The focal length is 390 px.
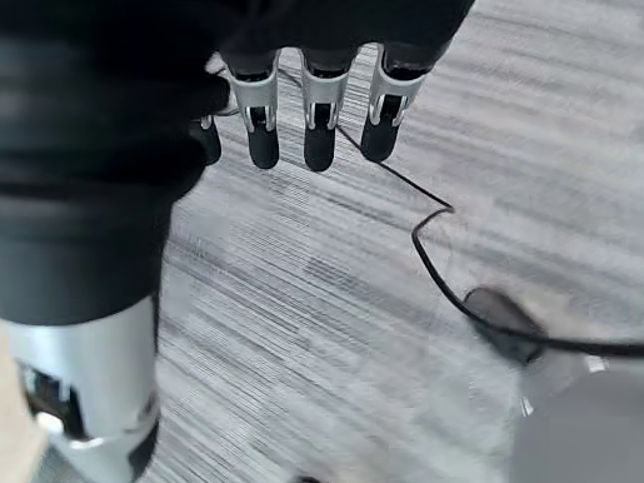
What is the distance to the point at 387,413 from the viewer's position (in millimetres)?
569

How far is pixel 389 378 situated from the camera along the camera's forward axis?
1.907 ft

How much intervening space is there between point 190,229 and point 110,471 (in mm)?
628

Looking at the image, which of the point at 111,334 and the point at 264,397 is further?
the point at 264,397

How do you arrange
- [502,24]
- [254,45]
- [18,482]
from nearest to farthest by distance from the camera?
1. [254,45]
2. [18,482]
3. [502,24]

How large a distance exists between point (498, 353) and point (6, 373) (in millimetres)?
631

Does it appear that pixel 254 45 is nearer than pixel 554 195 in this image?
Yes

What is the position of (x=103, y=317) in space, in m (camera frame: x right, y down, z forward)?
(-0.047, 0.016, 0.081)

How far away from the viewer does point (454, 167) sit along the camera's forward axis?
64.5 centimetres

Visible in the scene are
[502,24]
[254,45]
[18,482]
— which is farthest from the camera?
[502,24]

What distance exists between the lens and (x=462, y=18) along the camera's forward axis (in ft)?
0.30

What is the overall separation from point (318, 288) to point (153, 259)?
556 millimetres

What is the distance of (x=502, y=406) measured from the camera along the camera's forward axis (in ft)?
1.79

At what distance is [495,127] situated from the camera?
65.0 cm

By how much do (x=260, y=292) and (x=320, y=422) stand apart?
22.2 centimetres

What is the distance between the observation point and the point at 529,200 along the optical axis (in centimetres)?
61.2

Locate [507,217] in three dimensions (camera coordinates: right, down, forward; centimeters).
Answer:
(27.1, -3.5, 61.0)

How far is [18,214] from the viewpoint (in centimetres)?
5.8

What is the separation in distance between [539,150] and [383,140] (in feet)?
1.82

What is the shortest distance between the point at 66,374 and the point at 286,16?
0.09m

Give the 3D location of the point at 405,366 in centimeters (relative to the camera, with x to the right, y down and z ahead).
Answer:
(12.1, 18.2, 58.2)

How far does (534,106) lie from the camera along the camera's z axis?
25.48 inches

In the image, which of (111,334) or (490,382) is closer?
(111,334)
